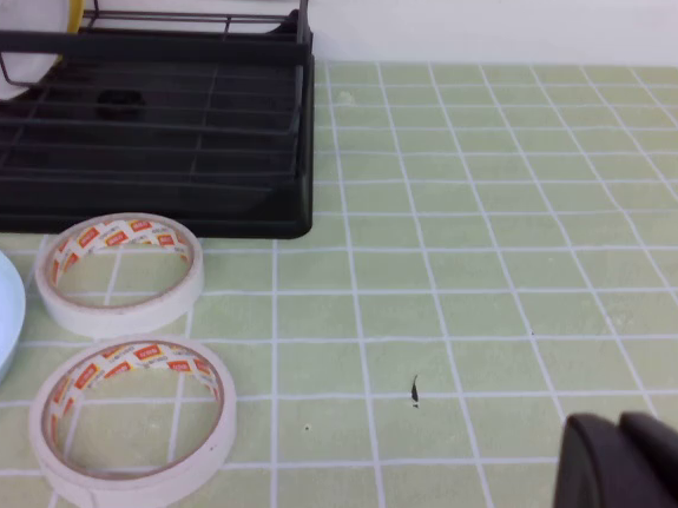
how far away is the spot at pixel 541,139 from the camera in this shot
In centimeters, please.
58.3 centimeters
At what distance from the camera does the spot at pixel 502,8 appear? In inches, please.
26.4 inches
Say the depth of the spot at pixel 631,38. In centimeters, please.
69.6 centimeters
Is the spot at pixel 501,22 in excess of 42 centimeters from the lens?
yes
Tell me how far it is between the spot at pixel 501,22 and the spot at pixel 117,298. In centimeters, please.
45.5 centimeters
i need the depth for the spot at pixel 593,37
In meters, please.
0.692 meters
